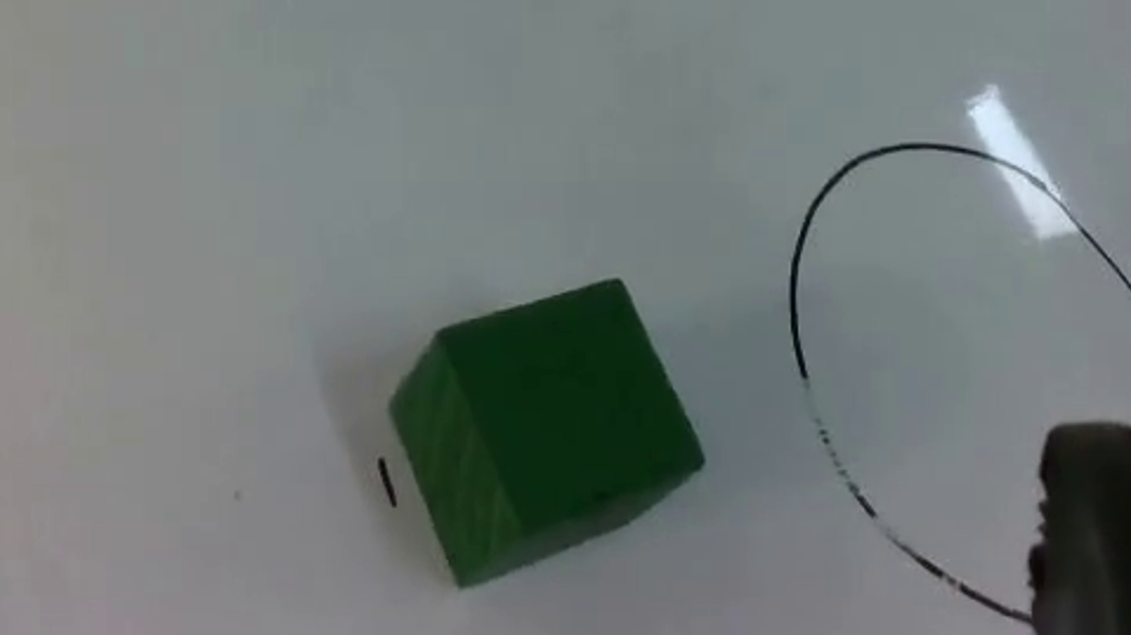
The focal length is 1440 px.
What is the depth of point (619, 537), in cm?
36.7
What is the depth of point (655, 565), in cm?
36.6
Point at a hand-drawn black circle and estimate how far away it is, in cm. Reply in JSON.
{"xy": [985, 367], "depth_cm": 43.7}
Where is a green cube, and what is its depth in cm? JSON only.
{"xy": [541, 430], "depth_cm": 31.7}
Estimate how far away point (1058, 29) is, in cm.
53.6
